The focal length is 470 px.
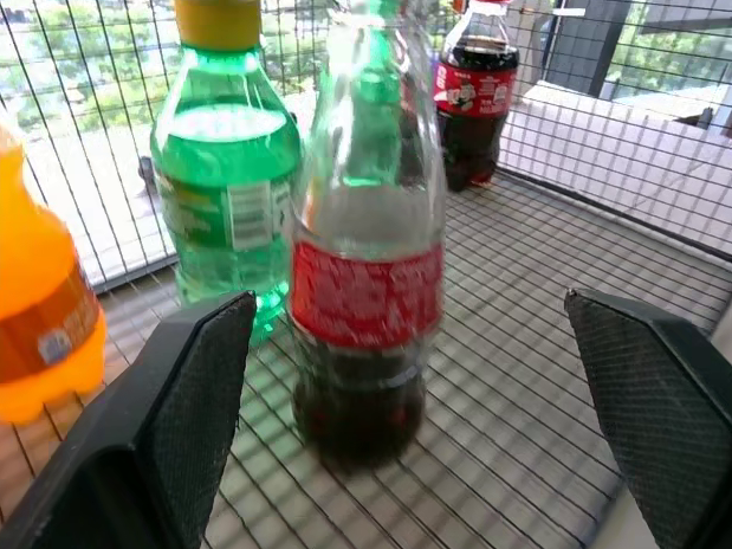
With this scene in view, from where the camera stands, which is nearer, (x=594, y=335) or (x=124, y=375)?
(x=124, y=375)

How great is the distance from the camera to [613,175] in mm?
424

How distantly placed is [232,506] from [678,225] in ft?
1.198

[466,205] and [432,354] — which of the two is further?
[466,205]

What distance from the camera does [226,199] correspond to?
0.182 meters

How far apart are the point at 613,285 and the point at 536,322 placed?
7.1 centimetres

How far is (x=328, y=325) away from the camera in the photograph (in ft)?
0.474

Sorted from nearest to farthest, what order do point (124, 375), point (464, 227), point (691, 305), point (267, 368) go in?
point (124, 375)
point (267, 368)
point (691, 305)
point (464, 227)

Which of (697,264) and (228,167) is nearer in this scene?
(228,167)

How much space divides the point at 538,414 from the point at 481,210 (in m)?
0.192

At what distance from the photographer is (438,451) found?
205 millimetres

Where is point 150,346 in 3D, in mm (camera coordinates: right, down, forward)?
(-33, 11, 71)

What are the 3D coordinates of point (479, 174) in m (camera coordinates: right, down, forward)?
(0.094, -0.083, 0.385)

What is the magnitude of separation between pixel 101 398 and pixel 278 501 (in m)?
0.143

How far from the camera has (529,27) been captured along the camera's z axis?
502mm

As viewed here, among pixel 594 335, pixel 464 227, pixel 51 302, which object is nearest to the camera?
pixel 594 335

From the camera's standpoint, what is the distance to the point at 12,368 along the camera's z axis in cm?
17.7

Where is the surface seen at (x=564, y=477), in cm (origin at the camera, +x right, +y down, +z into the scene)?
(8.4, 8.6, 19.6)

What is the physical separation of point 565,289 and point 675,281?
8.0 cm

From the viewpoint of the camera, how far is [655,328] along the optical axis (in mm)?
73

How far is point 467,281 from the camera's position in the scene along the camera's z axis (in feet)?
0.983

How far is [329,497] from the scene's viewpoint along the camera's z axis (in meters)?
0.187

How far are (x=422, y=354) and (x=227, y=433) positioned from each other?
9.1 centimetres
